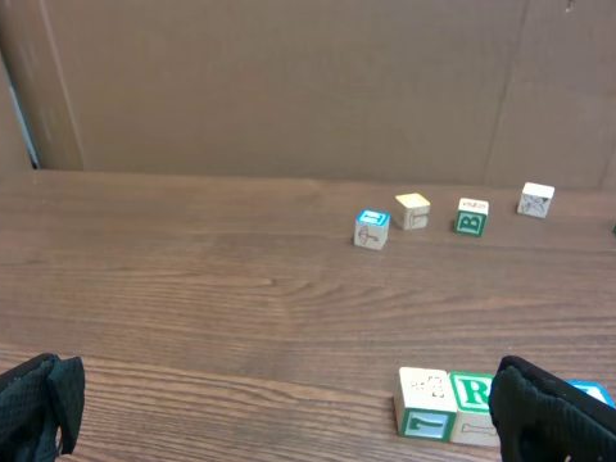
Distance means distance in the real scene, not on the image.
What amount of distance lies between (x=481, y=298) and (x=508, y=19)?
1.096ft

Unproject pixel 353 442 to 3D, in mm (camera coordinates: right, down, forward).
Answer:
(28, 132, 262)

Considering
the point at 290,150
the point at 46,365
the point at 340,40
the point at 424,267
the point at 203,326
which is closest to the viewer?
the point at 46,365

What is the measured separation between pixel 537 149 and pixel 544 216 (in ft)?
0.355

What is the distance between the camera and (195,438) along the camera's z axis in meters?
0.259

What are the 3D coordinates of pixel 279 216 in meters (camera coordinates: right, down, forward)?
(-0.037, -0.018, 0.518)

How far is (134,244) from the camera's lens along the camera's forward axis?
45.7cm

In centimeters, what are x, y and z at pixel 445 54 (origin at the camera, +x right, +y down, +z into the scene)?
(16.8, -21.7, 52.7)

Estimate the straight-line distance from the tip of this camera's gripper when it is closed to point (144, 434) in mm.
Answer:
213

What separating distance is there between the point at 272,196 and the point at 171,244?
16.1 centimetres

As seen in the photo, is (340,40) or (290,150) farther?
(290,150)

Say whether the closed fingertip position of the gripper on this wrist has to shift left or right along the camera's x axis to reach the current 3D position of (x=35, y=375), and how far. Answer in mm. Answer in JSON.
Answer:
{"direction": "left", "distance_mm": 45}

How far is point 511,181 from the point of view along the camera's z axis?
599 mm

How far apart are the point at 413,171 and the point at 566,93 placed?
199 mm

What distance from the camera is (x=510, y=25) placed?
0.503 metres

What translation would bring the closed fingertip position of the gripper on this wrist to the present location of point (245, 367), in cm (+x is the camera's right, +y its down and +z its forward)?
(-3.7, 6.9, 21.5)

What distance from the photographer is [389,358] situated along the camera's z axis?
322mm

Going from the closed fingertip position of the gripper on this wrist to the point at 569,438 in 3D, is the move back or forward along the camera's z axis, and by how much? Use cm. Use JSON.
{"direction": "back", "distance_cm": 2.0}

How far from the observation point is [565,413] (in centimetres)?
7.5

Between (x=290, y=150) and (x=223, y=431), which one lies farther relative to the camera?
(x=290, y=150)

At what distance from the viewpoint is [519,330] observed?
352 mm

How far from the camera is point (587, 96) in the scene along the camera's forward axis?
1.753 ft

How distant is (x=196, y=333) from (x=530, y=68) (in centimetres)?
49.1

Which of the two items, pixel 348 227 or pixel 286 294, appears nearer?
pixel 286 294

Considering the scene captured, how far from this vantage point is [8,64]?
0.603m

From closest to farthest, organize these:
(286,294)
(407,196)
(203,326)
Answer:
(203,326), (286,294), (407,196)

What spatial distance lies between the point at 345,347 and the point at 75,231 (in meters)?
0.355
